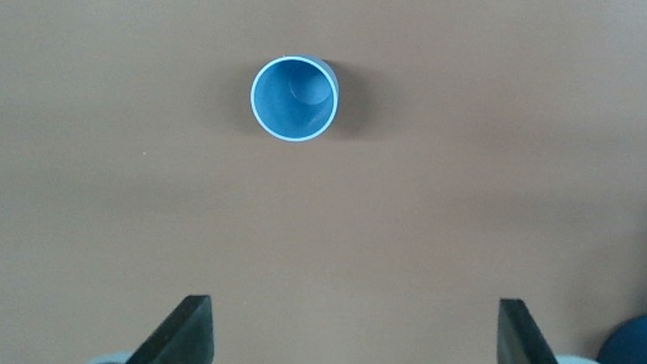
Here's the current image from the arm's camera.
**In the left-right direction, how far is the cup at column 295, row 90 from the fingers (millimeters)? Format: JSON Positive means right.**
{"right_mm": -94}

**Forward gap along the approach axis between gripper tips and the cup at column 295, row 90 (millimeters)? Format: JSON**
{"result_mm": 391}

